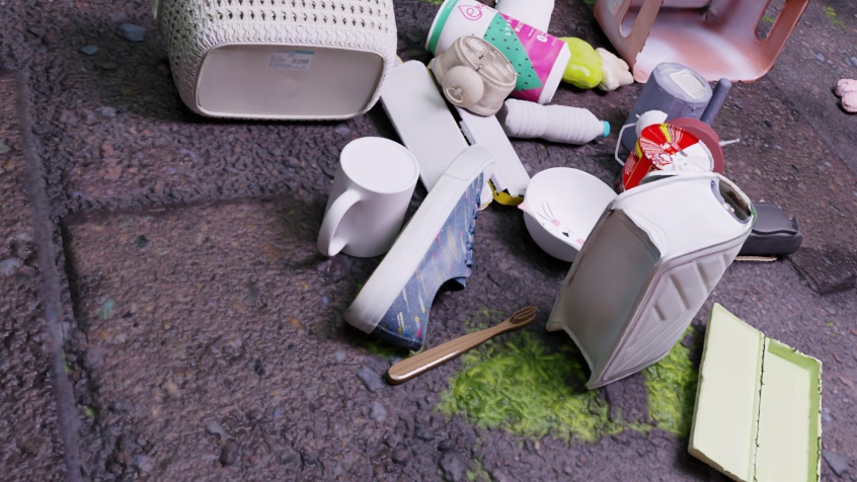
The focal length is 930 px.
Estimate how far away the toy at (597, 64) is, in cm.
123.6
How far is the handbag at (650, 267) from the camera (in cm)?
85.7
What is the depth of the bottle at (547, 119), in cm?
111.1
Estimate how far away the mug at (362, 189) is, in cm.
86.9
